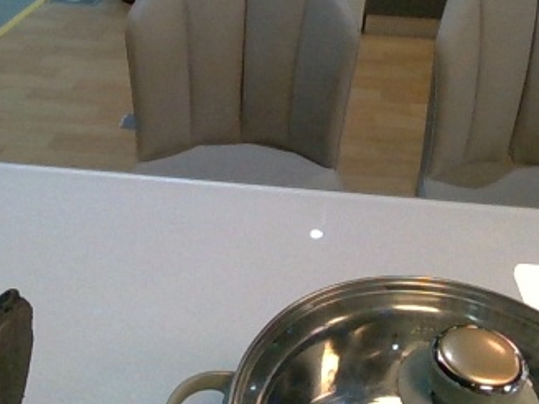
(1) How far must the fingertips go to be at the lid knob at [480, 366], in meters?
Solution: Around 0.239 m.
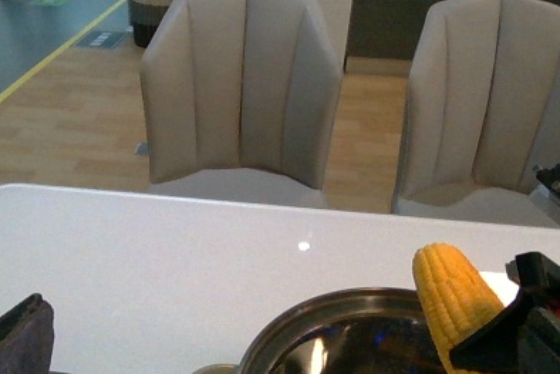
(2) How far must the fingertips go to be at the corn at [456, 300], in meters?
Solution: Around 0.261 m.
